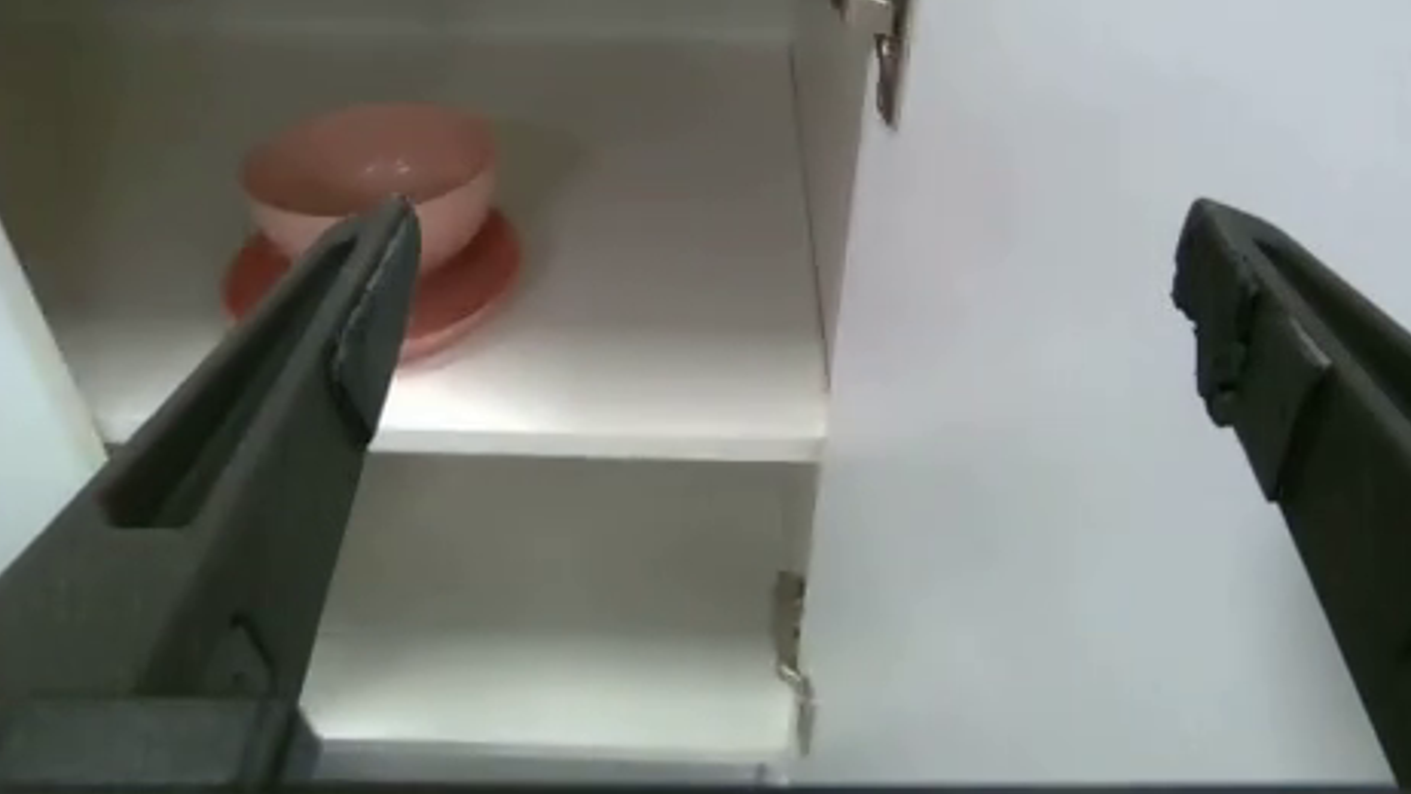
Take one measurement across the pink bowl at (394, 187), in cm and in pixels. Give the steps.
Physical span: about 13.7 cm
Opposite edges: (242, 187), (493, 187)
Span in the image = 493 - 242 = 251 px
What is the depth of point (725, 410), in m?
0.503
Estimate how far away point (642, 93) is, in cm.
73.4
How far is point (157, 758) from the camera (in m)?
0.057
